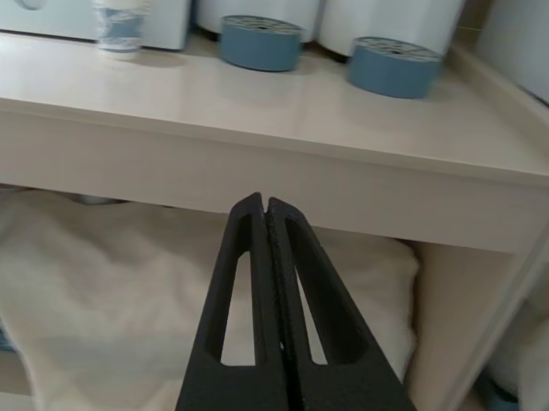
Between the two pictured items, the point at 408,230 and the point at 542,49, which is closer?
the point at 408,230

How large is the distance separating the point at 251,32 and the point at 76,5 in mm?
241

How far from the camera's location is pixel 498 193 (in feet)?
1.838

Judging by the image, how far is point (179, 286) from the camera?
76.2 centimetres

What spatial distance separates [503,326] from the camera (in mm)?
669

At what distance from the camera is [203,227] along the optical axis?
81.0cm

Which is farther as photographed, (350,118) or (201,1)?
(201,1)

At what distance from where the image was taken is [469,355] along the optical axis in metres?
0.702

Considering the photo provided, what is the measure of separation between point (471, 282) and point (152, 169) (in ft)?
1.490

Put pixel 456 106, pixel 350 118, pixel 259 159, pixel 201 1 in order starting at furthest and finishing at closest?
pixel 201 1
pixel 456 106
pixel 350 118
pixel 259 159

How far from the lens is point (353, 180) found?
0.549 m

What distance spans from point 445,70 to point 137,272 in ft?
1.935

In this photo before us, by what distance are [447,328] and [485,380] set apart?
9.91 inches

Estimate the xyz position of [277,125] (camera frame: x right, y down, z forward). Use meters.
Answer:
(0.002, -0.085, 0.549)

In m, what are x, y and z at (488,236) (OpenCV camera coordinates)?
(0.237, 0.035, 0.594)

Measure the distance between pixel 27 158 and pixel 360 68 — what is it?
0.441 metres

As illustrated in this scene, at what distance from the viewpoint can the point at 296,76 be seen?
28.37 inches

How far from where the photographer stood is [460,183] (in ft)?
1.816

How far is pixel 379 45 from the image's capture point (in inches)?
29.27

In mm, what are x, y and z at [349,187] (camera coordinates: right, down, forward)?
(78, -19, 554)

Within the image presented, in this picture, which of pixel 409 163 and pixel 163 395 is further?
pixel 163 395

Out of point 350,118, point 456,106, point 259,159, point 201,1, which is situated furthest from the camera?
point 201,1

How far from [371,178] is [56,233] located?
20.29 inches
